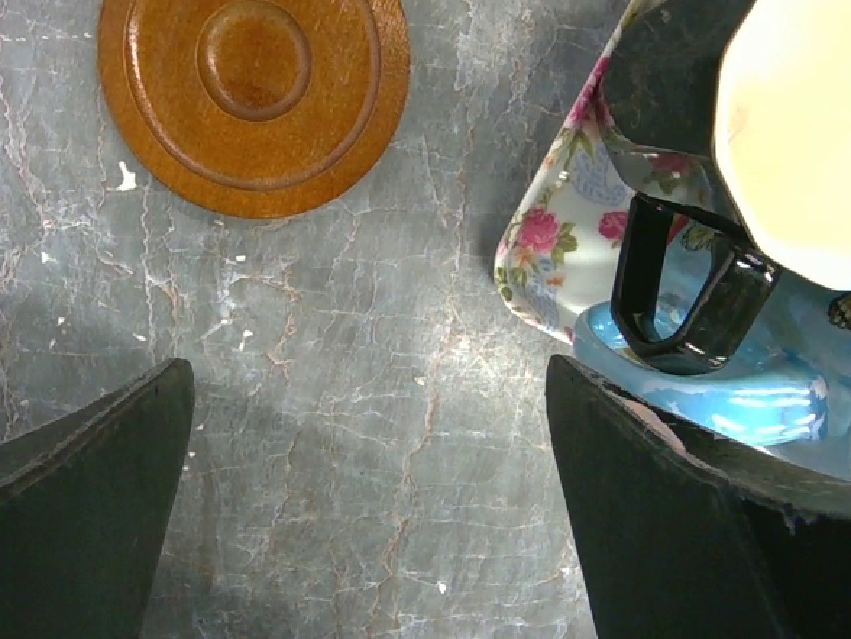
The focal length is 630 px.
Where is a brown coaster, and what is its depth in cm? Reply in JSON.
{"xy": [255, 55], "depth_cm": 22.2}
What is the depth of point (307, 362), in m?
0.260
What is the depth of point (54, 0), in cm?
22.0
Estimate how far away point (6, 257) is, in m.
0.244
